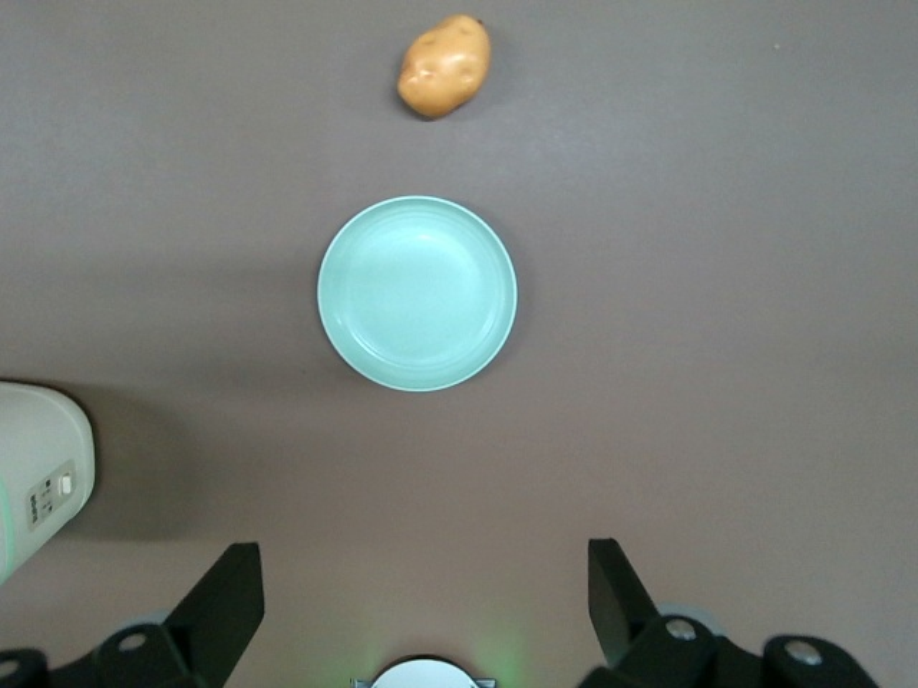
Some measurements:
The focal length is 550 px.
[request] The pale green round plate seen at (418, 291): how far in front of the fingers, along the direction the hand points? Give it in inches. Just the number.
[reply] 16.6
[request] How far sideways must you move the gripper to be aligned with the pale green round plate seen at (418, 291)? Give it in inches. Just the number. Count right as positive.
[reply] -1.6
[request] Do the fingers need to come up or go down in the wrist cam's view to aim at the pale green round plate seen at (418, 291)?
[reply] up
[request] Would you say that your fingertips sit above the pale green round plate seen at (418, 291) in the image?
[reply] no
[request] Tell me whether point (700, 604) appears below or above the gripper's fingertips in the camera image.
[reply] below
